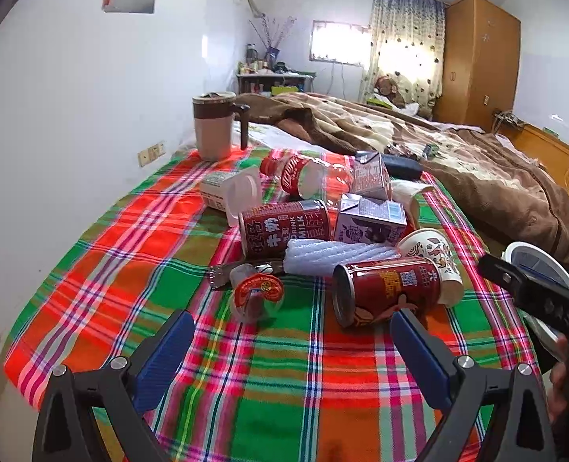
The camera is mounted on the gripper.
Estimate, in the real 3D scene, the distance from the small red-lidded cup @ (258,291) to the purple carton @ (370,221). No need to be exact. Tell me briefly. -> 13 centimetres
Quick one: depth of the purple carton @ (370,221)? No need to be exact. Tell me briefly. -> Close to 23 centimetres.
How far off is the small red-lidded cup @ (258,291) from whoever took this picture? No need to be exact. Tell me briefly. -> 17 centimetres, roughly.
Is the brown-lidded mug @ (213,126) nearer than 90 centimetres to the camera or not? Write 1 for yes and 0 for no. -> 1
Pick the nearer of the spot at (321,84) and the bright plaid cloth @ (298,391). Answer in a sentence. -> The bright plaid cloth @ (298,391) is closest.
